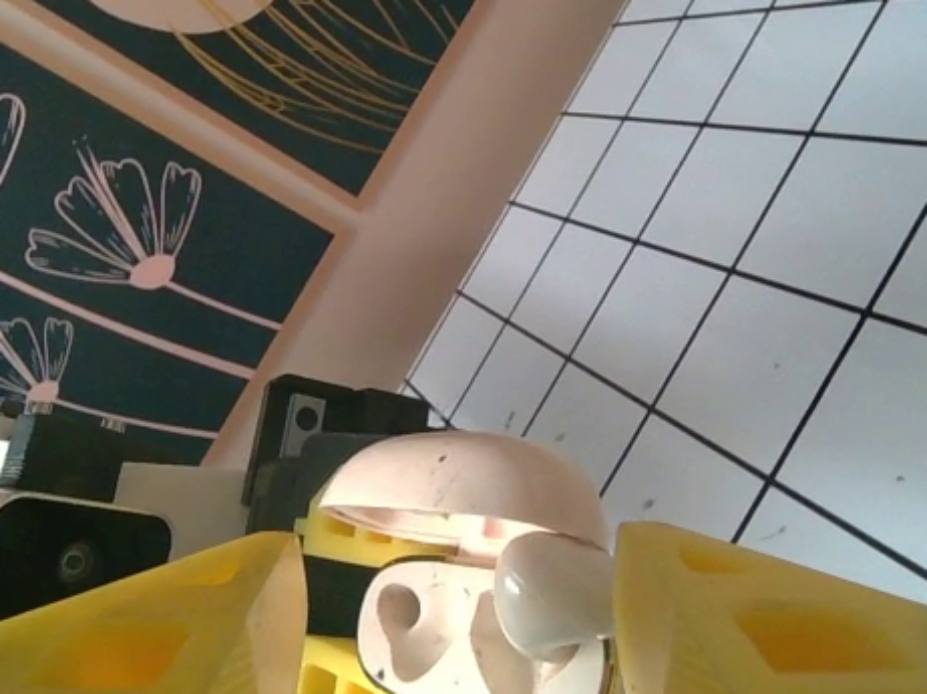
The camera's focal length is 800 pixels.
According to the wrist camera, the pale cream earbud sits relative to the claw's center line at 6 mm down.
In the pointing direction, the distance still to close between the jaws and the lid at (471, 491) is 14 mm.
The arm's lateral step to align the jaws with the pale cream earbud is 12 mm to the right.
